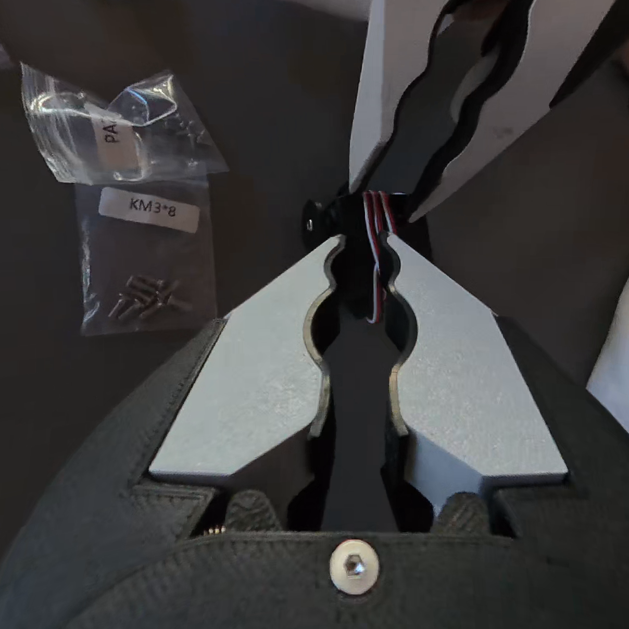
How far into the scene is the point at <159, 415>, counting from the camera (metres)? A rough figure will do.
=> 0.08 m
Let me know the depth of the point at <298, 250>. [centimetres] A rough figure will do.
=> 17 cm
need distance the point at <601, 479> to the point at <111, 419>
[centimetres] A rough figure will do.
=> 8 cm
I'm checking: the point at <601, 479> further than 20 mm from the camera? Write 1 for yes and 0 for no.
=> 1
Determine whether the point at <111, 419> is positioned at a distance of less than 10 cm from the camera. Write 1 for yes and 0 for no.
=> 1
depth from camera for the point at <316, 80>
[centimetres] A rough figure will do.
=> 18 cm
